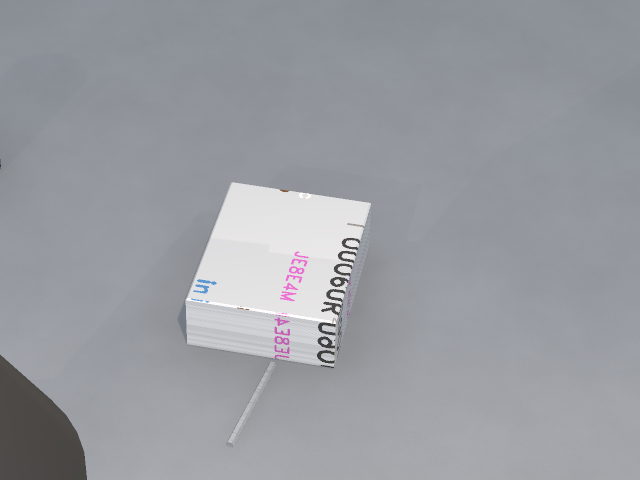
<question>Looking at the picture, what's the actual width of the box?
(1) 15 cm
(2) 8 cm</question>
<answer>2</answer>
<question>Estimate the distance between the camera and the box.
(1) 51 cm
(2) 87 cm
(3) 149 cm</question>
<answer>2</answer>
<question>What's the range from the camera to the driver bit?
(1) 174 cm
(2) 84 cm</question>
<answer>2</answer>
